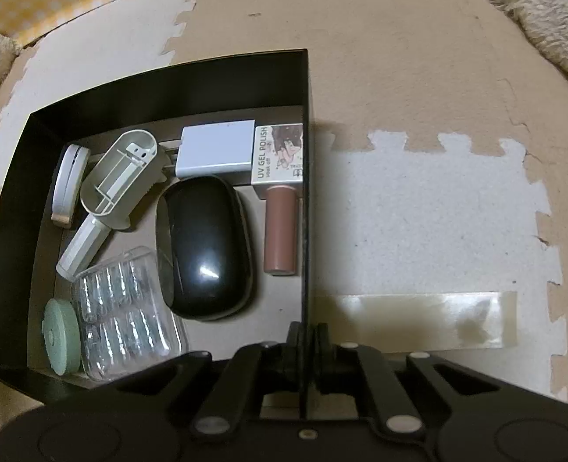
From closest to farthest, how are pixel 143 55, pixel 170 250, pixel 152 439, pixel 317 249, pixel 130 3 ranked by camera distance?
pixel 152 439
pixel 170 250
pixel 317 249
pixel 143 55
pixel 130 3

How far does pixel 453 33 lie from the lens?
0.727ft

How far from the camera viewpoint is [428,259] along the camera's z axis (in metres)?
0.169

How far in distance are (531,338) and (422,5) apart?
0.297 meters

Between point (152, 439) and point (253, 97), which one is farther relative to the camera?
point (253, 97)

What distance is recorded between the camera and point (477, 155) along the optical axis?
0.183 metres

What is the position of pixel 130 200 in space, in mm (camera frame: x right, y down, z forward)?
(-94, -19, 184)

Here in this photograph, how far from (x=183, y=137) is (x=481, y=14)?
30.5 cm

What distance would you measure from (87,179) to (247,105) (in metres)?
0.119

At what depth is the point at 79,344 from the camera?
15.9 centimetres

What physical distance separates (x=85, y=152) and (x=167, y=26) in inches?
7.08

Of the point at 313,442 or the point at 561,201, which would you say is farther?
the point at 561,201

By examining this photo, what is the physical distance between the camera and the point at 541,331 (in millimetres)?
144

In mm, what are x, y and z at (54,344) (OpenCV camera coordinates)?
(-147, 68, 159)

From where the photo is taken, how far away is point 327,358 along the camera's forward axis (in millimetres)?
93

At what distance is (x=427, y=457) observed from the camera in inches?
1.67

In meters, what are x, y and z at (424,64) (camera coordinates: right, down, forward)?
(0.105, -0.130, 0.212)

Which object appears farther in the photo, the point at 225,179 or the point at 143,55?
the point at 143,55

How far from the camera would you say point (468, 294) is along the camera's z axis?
6.09 inches

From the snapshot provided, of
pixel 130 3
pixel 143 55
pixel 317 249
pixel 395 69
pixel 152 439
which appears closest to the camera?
pixel 152 439

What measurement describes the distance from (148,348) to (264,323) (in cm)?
6.7

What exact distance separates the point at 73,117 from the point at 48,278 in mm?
115

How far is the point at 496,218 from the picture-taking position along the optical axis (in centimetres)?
17.0
